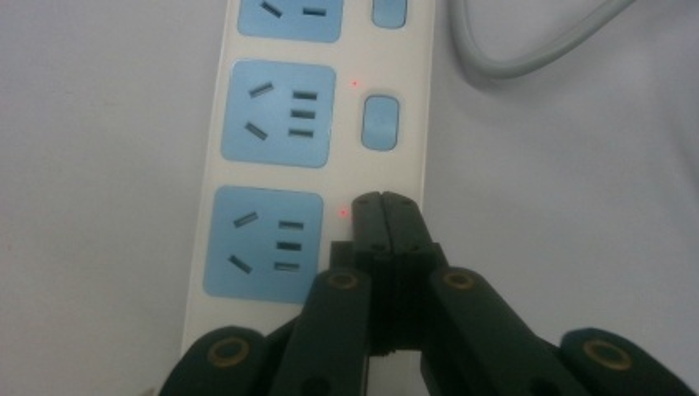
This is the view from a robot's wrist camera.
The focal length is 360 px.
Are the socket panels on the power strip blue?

Yes, the socket panels are blue.

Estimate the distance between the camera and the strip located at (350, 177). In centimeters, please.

11.4 centimeters, roughly.

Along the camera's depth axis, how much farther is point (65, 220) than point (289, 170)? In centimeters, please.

Around 2.6 centimeters, I think.

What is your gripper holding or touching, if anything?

The closed gripper isn't holding anything, but its tips are at the power strip and may be touching it.

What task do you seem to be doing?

I seem to be pressing a switch on a power strip.

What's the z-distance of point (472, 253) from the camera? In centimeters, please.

Approximately 14.0 centimeters.

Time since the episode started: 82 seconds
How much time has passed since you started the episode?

82 seconds

